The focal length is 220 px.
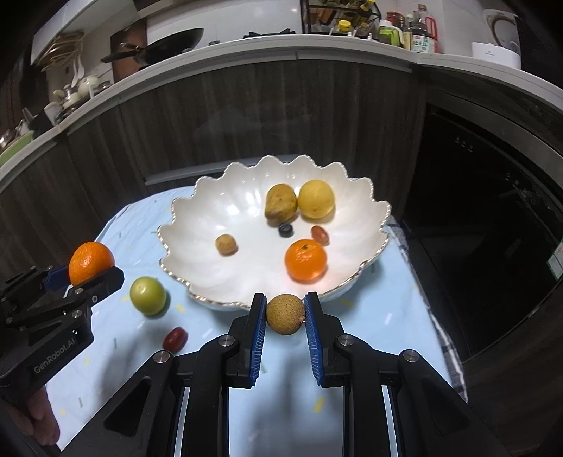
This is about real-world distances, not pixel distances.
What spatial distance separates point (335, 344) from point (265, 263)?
201 mm

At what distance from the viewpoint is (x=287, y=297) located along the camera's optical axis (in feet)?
0.37

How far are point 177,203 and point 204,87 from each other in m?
0.44

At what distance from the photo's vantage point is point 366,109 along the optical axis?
1.743ft

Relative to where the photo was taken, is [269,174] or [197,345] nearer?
[197,345]

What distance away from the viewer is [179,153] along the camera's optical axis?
616 millimetres

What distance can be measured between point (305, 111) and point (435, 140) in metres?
0.40

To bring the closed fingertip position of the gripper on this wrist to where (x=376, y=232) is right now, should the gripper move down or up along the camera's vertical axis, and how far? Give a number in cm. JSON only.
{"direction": "up", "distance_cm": 4.8}

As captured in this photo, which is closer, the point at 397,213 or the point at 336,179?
the point at 336,179

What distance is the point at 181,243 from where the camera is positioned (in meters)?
0.26

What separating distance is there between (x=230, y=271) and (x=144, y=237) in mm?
203

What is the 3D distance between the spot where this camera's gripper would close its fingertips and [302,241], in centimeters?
11.7

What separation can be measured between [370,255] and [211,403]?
0.19 m

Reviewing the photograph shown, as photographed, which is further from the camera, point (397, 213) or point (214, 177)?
point (397, 213)

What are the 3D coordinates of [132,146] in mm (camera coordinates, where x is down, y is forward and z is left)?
(-339, 566, 535)

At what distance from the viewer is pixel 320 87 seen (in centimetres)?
49.1

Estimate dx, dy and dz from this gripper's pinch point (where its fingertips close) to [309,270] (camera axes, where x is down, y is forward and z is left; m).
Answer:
(-0.007, 0.097, -0.025)

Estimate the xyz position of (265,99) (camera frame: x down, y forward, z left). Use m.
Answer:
(-0.408, 0.518, 0.053)

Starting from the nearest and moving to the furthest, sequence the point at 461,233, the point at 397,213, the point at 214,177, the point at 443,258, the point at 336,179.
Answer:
1. the point at 336,179
2. the point at 461,233
3. the point at 443,258
4. the point at 214,177
5. the point at 397,213

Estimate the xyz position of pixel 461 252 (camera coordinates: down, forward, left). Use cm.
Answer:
(2.7, 44.2, -47.8)

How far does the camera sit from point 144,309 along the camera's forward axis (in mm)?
207

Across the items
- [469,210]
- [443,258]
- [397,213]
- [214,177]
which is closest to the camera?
[469,210]

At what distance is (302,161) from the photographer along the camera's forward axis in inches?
13.59

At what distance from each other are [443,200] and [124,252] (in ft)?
2.57

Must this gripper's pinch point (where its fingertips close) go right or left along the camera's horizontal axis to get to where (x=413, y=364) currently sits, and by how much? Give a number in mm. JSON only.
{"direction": "right", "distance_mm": 42}

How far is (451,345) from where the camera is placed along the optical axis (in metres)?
0.17

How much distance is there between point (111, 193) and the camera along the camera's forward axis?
0.68 meters
